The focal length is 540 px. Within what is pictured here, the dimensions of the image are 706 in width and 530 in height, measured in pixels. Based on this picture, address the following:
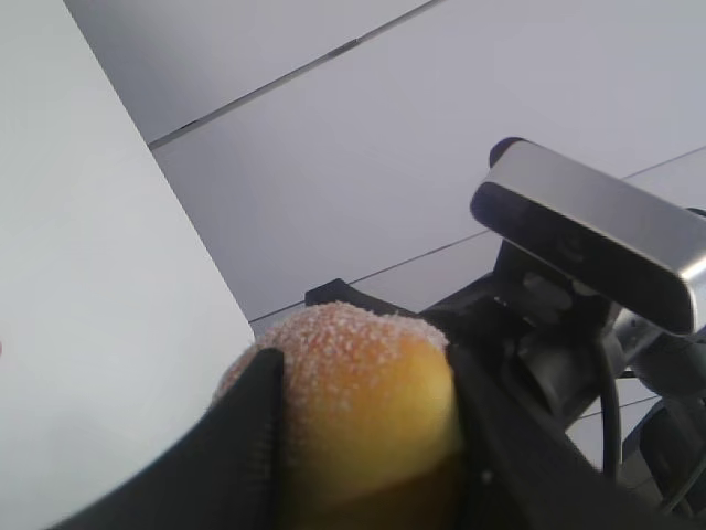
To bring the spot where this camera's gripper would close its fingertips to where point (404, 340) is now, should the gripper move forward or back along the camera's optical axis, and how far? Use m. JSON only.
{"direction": "back", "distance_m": 0.020}

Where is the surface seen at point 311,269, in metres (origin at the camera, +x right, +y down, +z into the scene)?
(-0.074, 0.041, 0.941)

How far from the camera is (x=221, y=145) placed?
0.825 m

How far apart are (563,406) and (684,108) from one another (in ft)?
2.400

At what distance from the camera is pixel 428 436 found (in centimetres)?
9.2

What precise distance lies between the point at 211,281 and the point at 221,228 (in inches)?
8.46

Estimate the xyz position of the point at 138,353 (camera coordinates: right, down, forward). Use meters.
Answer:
(-0.207, 0.103, 0.524)

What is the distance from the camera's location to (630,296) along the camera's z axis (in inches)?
7.20

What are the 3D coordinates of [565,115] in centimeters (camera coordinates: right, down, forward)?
(30.3, -18.8, 78.5)

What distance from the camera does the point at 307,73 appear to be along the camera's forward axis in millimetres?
766

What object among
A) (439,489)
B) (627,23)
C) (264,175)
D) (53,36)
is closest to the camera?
(439,489)

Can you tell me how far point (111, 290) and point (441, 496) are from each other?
19.59 inches

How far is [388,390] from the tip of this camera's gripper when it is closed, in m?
0.030

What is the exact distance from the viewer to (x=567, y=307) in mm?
221

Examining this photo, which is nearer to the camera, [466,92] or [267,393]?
[267,393]

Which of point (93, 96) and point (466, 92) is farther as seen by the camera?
point (466, 92)

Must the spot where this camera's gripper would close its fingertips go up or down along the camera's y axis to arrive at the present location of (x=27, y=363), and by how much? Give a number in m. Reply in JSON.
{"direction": "down", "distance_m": 0.056}

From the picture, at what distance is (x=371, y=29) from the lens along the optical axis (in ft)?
2.413

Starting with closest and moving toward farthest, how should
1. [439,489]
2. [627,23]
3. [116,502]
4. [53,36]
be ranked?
[116,502] → [439,489] → [53,36] → [627,23]

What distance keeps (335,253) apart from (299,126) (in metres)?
0.228

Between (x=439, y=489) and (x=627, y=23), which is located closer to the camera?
(x=439, y=489)

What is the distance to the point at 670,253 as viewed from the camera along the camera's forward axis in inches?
6.63

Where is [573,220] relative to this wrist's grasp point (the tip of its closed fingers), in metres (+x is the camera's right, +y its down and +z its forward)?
(0.071, -0.040, 0.062)

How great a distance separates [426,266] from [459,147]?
219 millimetres

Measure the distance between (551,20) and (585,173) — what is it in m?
0.626

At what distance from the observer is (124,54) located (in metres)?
0.758

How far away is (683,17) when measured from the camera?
719 millimetres
